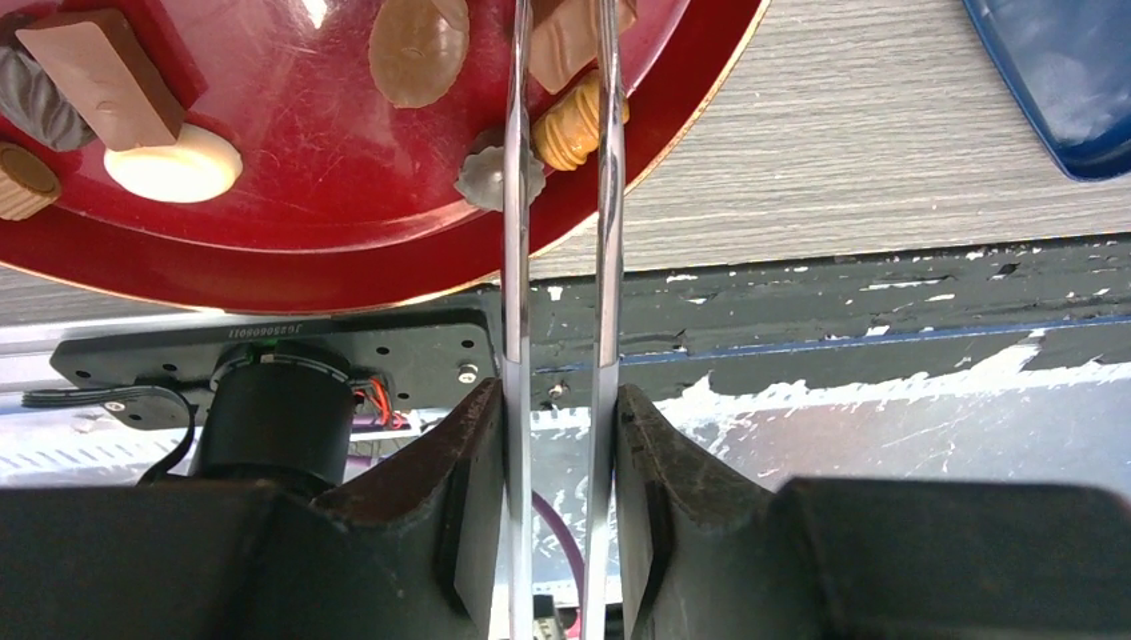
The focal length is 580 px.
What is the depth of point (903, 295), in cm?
28.8
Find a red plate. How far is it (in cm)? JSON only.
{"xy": [343, 230], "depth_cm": 22.3}
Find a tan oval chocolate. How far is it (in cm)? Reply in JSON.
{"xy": [418, 40], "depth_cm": 15.0}
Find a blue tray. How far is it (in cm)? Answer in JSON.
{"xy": [1058, 40], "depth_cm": 18.5}
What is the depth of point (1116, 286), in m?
0.30
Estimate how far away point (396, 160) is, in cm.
20.1
